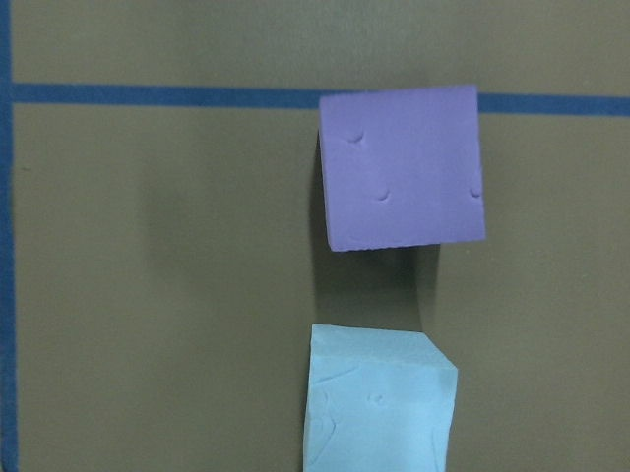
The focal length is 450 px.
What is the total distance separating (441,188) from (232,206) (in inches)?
4.64

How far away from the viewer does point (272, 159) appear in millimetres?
261

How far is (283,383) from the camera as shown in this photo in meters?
0.264

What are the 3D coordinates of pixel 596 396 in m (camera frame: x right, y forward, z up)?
(0.165, 0.266, -0.096)

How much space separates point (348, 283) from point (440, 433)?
91 millimetres

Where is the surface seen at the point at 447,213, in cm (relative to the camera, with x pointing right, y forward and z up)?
(6.0, 20.5, 0.9)

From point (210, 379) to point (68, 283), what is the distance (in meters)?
0.096

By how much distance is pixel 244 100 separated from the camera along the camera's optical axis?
0.261m

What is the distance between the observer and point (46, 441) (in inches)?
10.08

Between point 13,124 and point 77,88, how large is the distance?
0.131 ft

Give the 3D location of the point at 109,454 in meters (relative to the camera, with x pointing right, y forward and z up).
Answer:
(-0.118, 0.261, -0.127)

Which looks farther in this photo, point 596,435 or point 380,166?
point 596,435

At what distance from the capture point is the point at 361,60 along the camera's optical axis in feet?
0.870

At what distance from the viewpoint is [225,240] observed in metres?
0.260

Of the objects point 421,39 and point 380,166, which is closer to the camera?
point 380,166

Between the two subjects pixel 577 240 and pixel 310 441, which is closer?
pixel 310 441

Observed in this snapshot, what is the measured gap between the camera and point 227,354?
0.857 feet

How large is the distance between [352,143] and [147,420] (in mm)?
195

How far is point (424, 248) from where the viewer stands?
0.860 ft

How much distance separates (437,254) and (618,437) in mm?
154

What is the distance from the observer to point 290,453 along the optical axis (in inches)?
10.45
